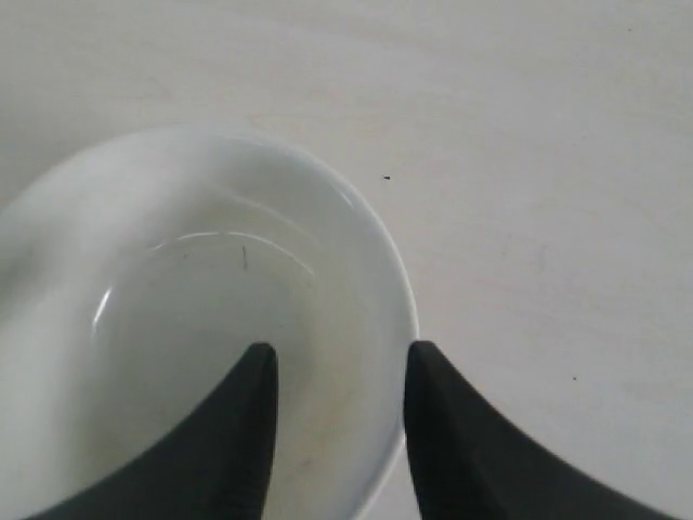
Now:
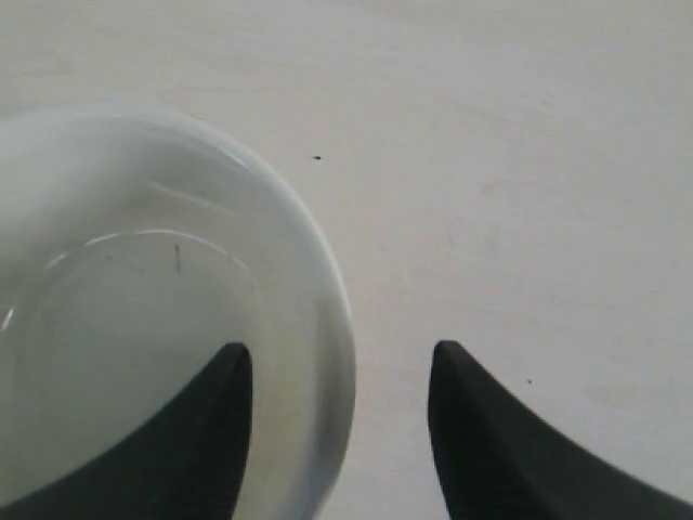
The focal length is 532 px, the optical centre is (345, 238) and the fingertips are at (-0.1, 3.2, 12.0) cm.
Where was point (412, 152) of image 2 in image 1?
[470, 175]
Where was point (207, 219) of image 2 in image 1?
[277, 224]
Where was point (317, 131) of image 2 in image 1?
[387, 154]
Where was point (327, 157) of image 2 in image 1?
[396, 176]
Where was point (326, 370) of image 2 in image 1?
[384, 358]
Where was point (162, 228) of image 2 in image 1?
[235, 231]
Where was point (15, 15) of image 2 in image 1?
[121, 48]
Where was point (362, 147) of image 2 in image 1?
[426, 169]
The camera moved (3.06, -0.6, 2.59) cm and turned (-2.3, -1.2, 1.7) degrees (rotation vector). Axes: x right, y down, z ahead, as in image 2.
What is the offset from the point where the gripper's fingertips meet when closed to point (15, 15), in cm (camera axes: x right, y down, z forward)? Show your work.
Same point in image 1: (121, 48)
Lens distortion: small
With the camera's turn undone = (121, 48) rotated by (2.3, 1.2, -1.7) degrees = (125, 32)
Parallax in x = 125 - 15 = 110 px
Pixels from centre = 125 - 345 = -220 px
Depth = (focal length · move right - pixels from centre · move ahead) / parallax = (532 · 3.06 - (-220) · 2.59) / 110 = (1627.92 - (-569.8)) / 110 = 2197.72 / 110 = 20.0 cm
Right of the camera ≈ -12.2 cm
Down from the camera ≈ -8.3 cm
From the fingertips = (right, down, depth) - fingertips = (-12.2, -8.3, 20.0) - (-0.1, 3.2, 12.0) = (-12.1, -11.5, 8.0) cm
Between the fingers? no
